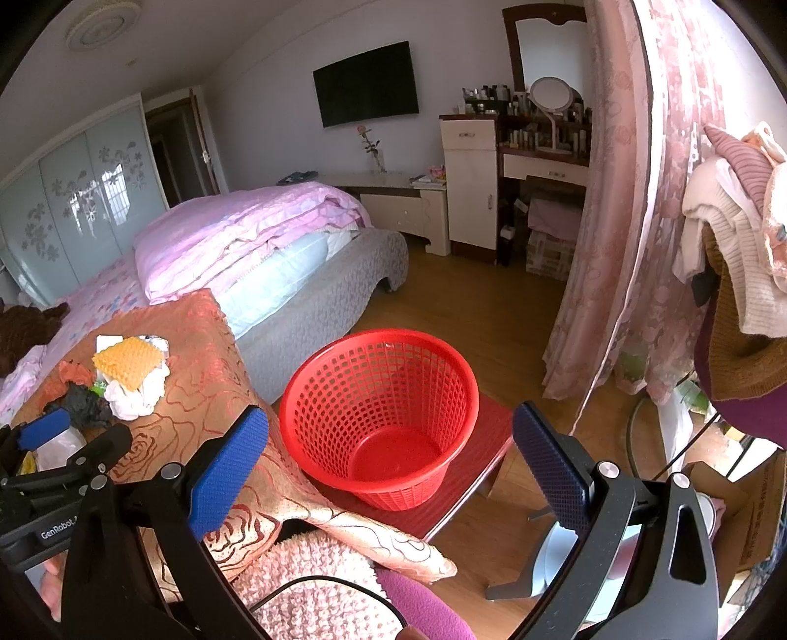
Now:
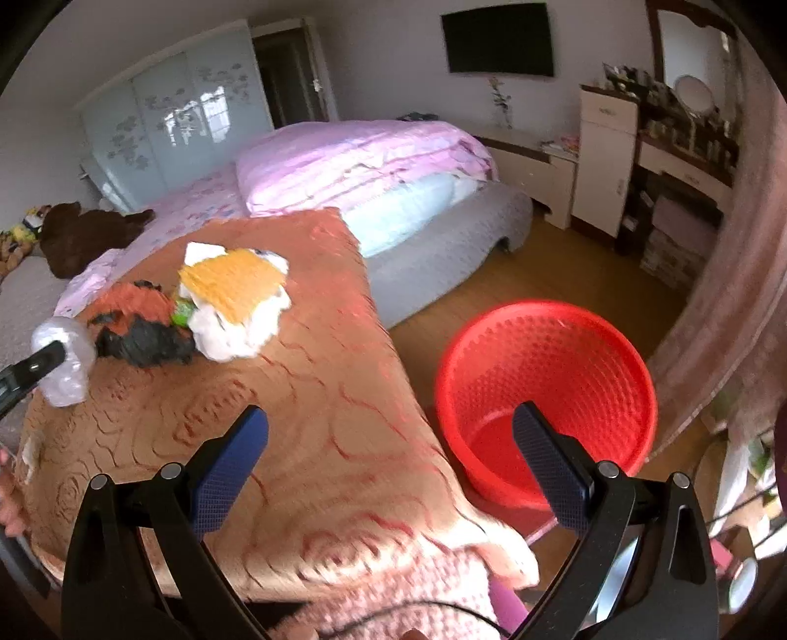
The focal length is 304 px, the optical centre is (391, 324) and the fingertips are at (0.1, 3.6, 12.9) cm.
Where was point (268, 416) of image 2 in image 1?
[162, 452]
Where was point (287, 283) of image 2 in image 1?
[168, 358]
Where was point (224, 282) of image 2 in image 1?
[120, 362]
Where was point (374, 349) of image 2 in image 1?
[224, 395]
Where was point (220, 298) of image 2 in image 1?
[120, 373]
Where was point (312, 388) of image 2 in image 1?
[187, 429]
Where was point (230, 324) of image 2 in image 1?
[129, 392]
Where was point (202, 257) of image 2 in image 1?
[106, 346]
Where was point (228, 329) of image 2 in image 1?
[129, 395]
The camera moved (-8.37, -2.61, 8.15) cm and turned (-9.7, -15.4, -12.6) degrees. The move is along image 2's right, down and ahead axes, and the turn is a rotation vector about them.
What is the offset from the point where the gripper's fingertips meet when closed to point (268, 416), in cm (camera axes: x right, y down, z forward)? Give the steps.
Same point in image 1: (162, 452)
Lens distortion: too large to triangulate
Estimated depth ≈ 19.0 cm
Right of the camera ≈ -8.4 cm
Down from the camera ≈ 6.3 cm
Offset = (right, down, depth) - fingertips = (-8.4, 6.3, 19.0) - (0.1, 3.6, 12.9) = (-8.5, 2.7, 6.1) cm
Is that point where the fingertips would close? no
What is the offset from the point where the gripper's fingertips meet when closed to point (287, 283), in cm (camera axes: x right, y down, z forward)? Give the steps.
Same point in image 1: (168, 358)
Lens distortion: too large to triangulate
Estimated depth ≈ 29.6 cm
Right of the camera ≈ -10.7 cm
Down from the camera ≈ -4.2 cm
Offset = (right, down, depth) - fingertips = (-10.7, -4.2, 29.6) - (0.1, 3.6, 12.9) = (-10.8, -7.8, 16.7) cm
Is that point where the fingertips would close? no
